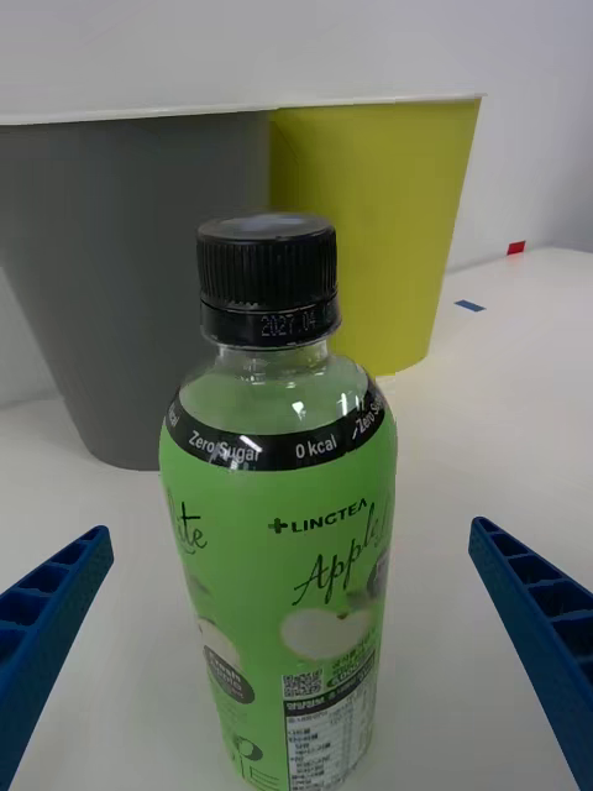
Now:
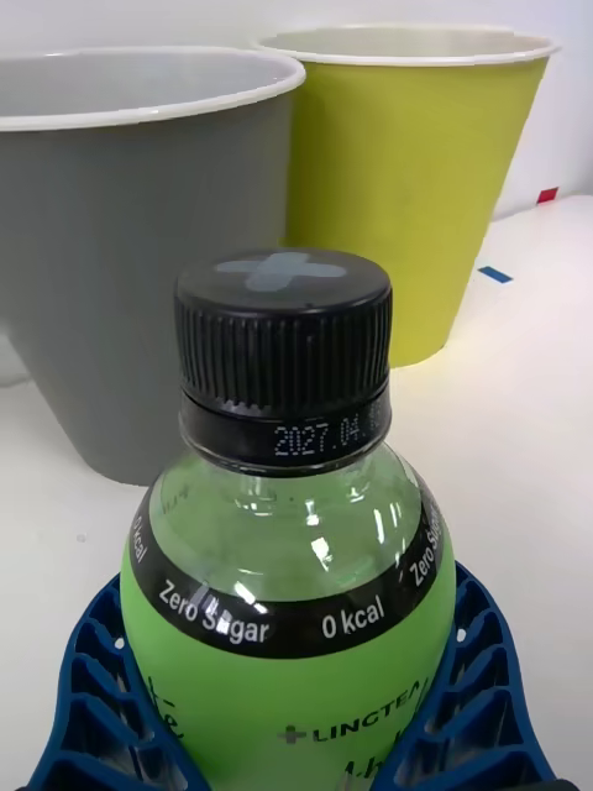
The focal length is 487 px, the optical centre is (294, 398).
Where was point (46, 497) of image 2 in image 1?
[55, 482]
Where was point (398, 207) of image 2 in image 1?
[366, 221]
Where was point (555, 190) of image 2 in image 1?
[522, 244]
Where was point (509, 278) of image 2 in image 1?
[482, 308]
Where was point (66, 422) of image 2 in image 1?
[77, 407]
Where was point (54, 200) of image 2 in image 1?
[81, 181]
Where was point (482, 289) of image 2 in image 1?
[458, 317]
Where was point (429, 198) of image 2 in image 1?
[392, 214]
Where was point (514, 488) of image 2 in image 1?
[490, 462]
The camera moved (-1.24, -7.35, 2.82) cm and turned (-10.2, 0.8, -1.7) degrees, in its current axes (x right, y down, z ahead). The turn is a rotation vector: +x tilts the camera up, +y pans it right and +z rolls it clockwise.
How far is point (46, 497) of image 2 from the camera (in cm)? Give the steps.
In image 1: (55, 482)
Lens distortion: small
Corrected for the turn = (55, 482) rotated by (10.2, -0.8, 1.7) degrees = (49, 388)
Shift in y = 388 − 497 = -109 px
Pixels from centre = 388 − 398 = -10 px
Depth = (focal length × move down − pixels from centre × move ahead) / shift = (487 × (-7.35) − (-10) × 2.82) / (-109) = (-3579.45 − (-28.2)) / (-109) = -3551.25 / (-109) = 32.6 cm
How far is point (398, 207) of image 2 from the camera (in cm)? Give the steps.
In image 1: (366, 221)
Lens distortion: small
Corrected for the turn = (366, 221) rotated by (10.2, -0.8, 1.7) degrees = (372, 118)
Shift in y = 118 − 207 = -89 px
Pixels from centre = 118 − 398 = -280 px
Depth = (focal length × move down − pixels from centre × move ahead) / shift = (487 × (-7.35) − (-280) × 2.82) / (-89) = (-3579.45 − (-789.6)) / (-89) = -2789.85 / (-89) = 31.3 cm
